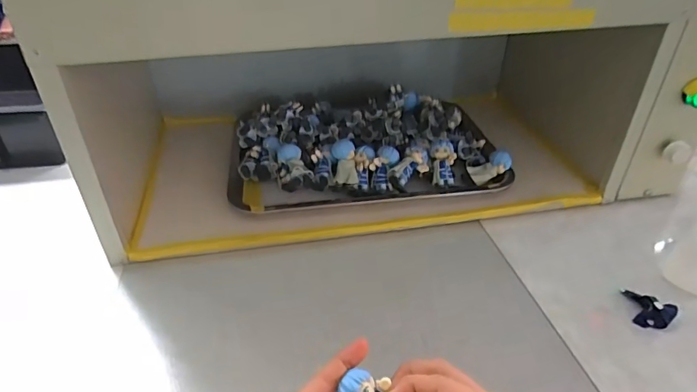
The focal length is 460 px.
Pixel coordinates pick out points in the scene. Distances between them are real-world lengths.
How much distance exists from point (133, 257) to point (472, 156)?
0.415 metres

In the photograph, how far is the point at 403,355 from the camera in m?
0.396

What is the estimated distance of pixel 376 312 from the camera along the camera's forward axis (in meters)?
0.433

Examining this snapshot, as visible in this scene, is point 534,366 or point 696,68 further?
point 696,68

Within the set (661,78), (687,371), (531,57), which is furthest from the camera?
(531,57)

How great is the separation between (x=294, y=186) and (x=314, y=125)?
0.306 feet

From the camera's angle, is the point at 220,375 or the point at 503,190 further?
the point at 503,190

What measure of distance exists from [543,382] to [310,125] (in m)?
0.387

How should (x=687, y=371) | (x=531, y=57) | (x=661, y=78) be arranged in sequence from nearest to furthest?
1. (x=687, y=371)
2. (x=661, y=78)
3. (x=531, y=57)

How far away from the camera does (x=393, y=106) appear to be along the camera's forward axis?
62.8 cm

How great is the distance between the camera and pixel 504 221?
1.774 ft

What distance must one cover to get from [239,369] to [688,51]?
537mm

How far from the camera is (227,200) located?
53.6 centimetres

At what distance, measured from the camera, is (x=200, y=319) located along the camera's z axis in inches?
16.87

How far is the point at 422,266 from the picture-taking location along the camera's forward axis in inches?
18.79

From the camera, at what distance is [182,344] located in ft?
1.341

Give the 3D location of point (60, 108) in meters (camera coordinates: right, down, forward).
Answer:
(-0.241, -0.073, 0.387)

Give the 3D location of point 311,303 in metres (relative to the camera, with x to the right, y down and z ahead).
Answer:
(-0.035, 0.103, 0.442)

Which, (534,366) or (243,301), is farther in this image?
(243,301)

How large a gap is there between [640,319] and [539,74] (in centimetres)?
35.4

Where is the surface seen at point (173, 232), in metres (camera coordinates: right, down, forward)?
(-0.192, 0.040, 0.507)

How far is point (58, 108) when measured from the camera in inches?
15.22

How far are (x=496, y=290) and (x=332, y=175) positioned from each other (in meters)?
0.227
